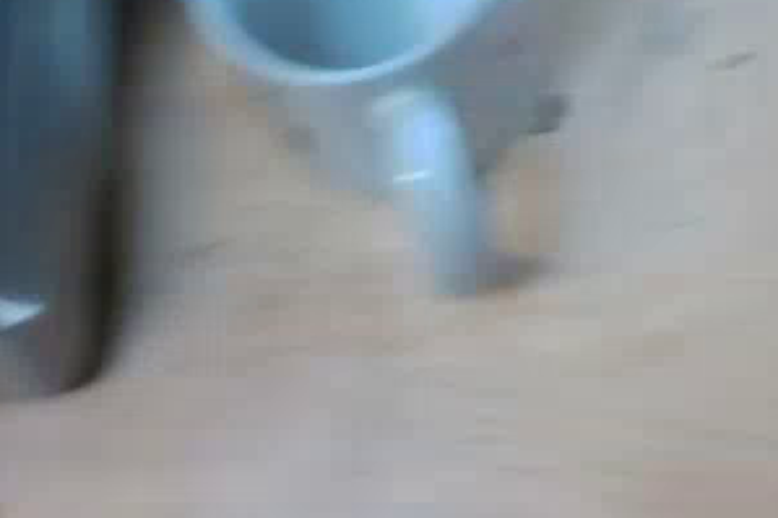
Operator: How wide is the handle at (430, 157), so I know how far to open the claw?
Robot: Close to 19mm.
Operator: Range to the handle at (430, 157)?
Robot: It's roughly 386mm from the lens.
